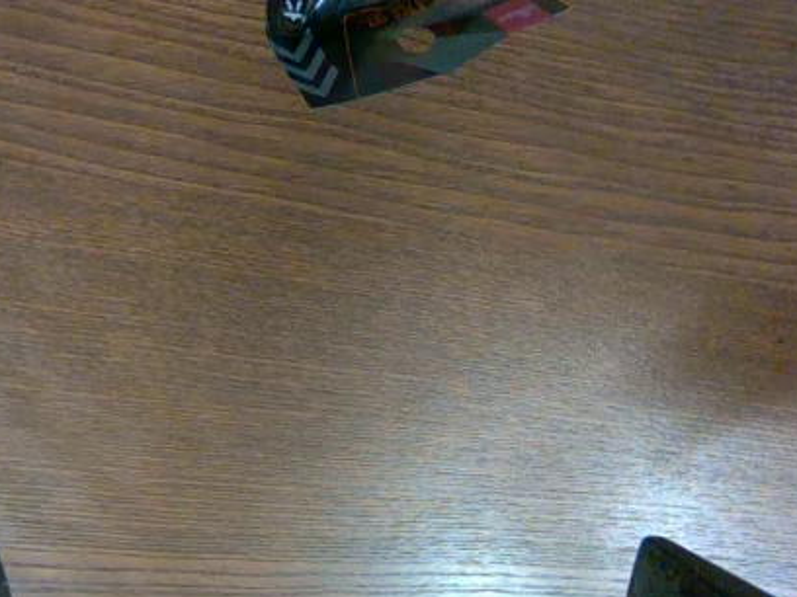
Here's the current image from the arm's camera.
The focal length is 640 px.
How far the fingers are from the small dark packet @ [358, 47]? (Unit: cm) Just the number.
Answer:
14.0
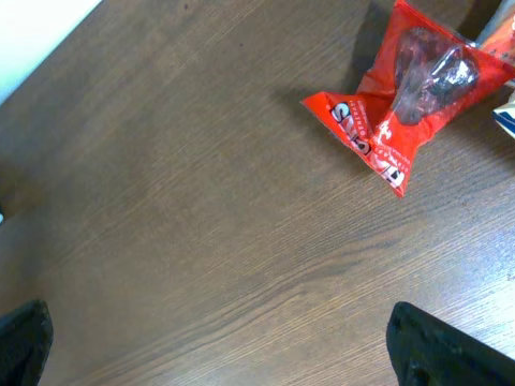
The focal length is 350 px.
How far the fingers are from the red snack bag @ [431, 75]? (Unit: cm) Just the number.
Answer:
28.8
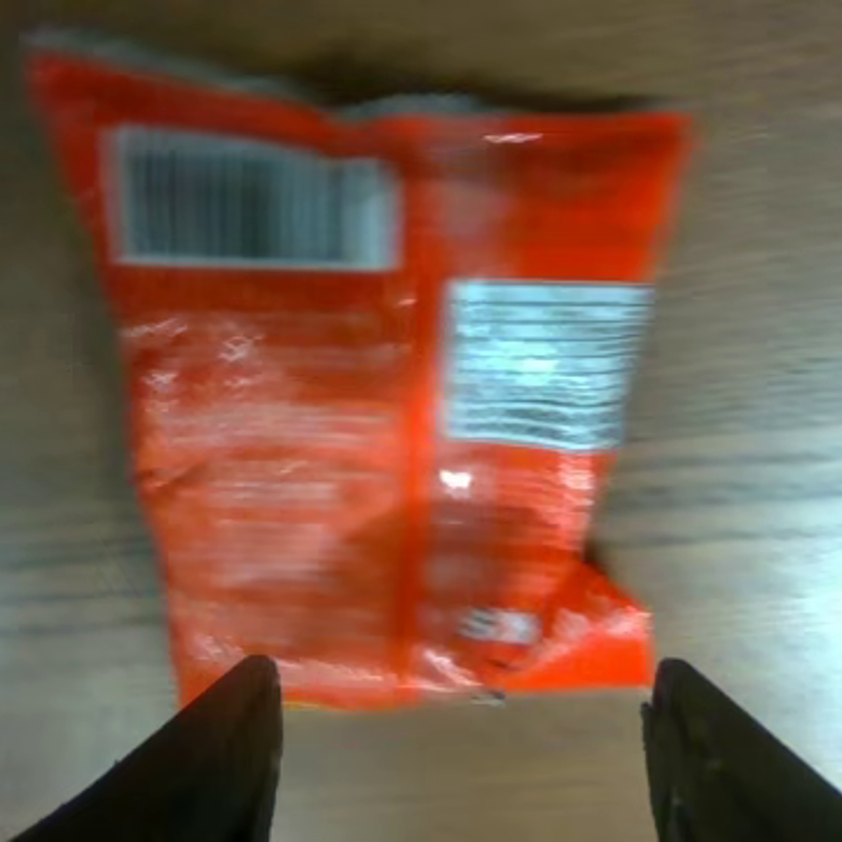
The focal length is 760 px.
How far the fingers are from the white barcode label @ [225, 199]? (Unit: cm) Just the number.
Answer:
9.6
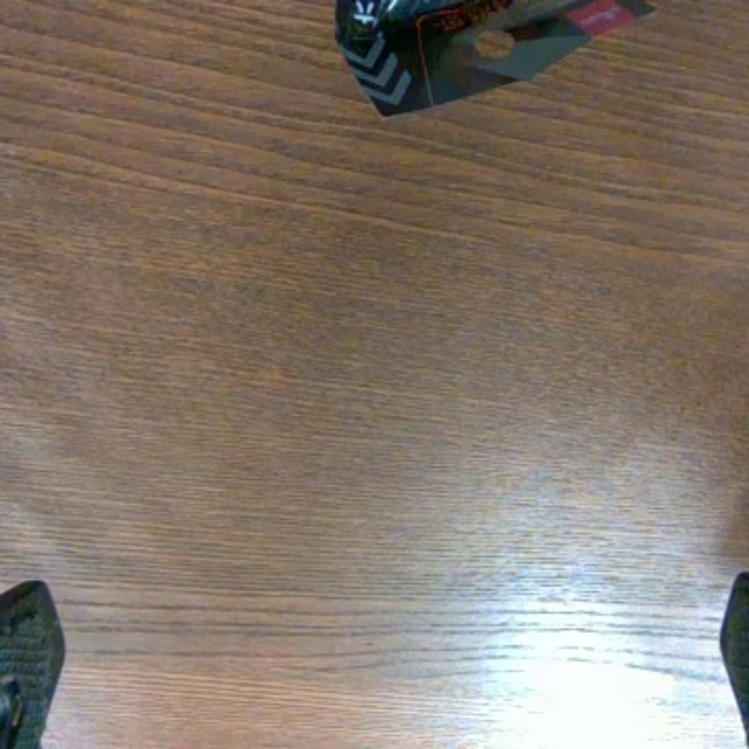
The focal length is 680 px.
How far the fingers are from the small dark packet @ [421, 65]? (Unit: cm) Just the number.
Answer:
13.7
